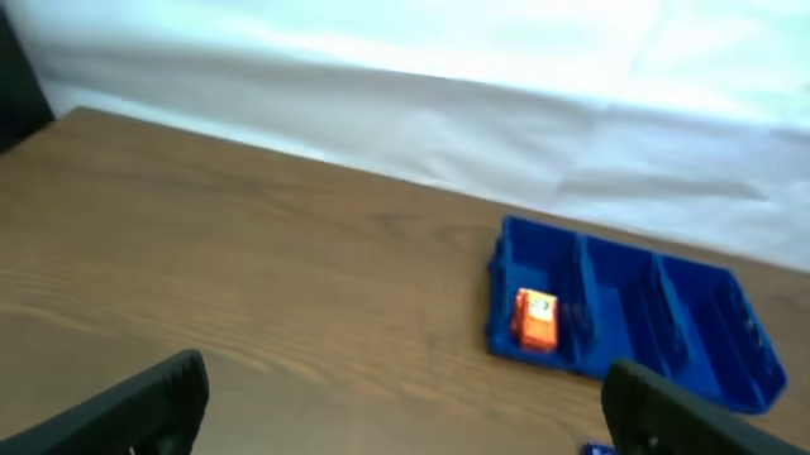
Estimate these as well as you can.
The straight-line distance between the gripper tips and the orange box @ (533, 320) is forty centimetres.
